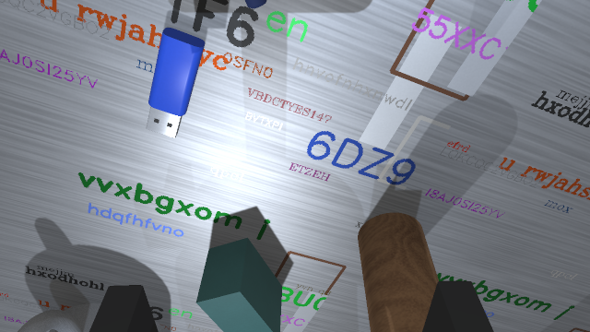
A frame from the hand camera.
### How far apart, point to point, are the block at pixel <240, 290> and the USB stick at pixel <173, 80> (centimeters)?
Approx. 9.7 cm.

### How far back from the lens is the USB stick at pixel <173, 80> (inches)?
Approx. 5.9 in.

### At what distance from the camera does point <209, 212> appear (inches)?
Approx. 7.9 in.

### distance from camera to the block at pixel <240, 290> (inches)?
Approx. 7.4 in.

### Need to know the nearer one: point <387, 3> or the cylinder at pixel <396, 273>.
Point <387, 3>.

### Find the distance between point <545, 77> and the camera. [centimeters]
Approx. 15.6 cm.

